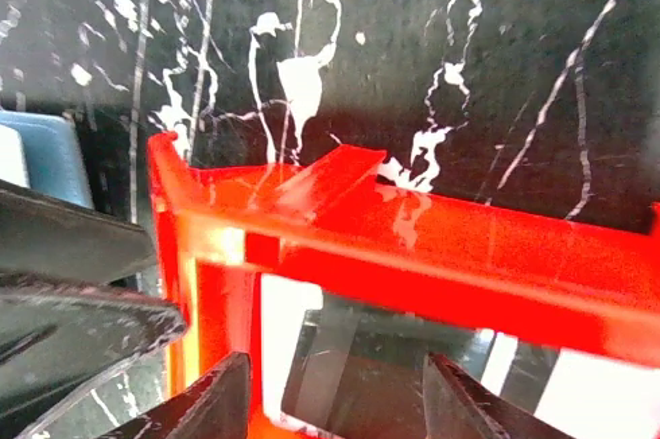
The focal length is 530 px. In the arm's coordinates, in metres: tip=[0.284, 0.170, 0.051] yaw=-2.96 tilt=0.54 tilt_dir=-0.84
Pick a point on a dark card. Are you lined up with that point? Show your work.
Dark card: pixel (360, 396)
Going straight down, the gripper lands at: (369, 319)
Error right in the image ≈ -0.003 m
Error up in the image ≈ -0.033 m
Image right, in the arm's axes = (cos(yaw), sin(yaw)) = (cos(-2.96), sin(-2.96)) = (-0.984, -0.181)
Image up, in the arm's axes = (-sin(yaw), cos(yaw)) = (0.181, -0.984)
Move = error right × image right + error up × image up = -0.003 × (-0.984, -0.181) + (-0.033) × (0.181, -0.984) = (-0.003, 0.033) m
New position = tip + move = (0.284, 0.170) + (-0.003, 0.033) = (0.281, 0.203) m
Distance to move = √((-0.003)² + 0.033²) = 0.033 m
Lined up (within 0.02 m)? 0.033 ≥ 0.02, so no
